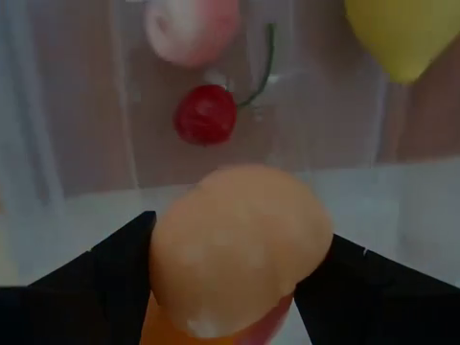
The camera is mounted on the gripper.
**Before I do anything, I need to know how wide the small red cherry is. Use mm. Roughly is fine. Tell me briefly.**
Close to 24 millimetres.

